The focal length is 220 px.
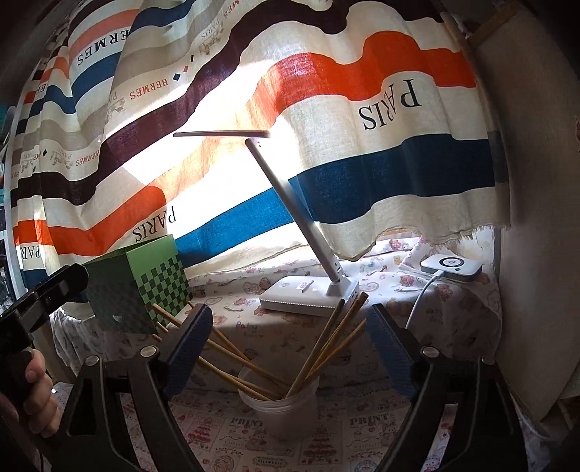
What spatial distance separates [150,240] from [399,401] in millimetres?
513

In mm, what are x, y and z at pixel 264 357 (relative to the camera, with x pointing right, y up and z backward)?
(-35, -151, -271)

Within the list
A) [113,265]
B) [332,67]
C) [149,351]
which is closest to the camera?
[149,351]

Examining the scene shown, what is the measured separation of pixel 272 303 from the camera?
0.976 ft

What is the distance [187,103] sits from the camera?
337 millimetres

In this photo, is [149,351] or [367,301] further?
[367,301]

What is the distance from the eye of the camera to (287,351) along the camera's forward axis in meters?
0.28

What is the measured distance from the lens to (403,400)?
9.05 inches

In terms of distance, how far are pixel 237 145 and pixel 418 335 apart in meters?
0.40

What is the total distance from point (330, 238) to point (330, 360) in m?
0.14

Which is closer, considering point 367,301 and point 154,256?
point 367,301

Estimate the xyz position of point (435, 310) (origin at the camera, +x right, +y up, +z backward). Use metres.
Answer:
(0.203, -0.092, -0.254)

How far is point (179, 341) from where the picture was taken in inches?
2.99

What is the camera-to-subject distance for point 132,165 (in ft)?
1.04

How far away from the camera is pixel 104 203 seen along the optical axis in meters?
0.31

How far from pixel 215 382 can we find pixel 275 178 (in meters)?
0.34

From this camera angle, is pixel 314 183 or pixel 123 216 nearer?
pixel 314 183

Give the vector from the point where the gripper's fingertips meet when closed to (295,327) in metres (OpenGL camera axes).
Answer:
(0.006, -0.070, -0.145)

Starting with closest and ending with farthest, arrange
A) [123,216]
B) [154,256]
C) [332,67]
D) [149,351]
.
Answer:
[149,351], [332,67], [154,256], [123,216]

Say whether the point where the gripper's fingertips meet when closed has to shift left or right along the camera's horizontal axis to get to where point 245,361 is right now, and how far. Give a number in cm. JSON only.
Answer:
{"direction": "left", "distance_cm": 5.7}

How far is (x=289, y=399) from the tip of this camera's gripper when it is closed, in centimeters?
13.8

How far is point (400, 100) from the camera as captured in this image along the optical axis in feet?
0.59

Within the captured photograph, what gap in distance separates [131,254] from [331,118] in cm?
31.2

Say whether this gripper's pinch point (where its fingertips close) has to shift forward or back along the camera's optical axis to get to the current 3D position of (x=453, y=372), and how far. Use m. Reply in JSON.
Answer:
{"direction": "back", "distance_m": 0.075}

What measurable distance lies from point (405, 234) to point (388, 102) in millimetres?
259

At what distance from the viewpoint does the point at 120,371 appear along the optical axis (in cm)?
5.4

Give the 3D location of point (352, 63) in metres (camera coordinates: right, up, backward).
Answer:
(0.089, 0.257, -0.229)
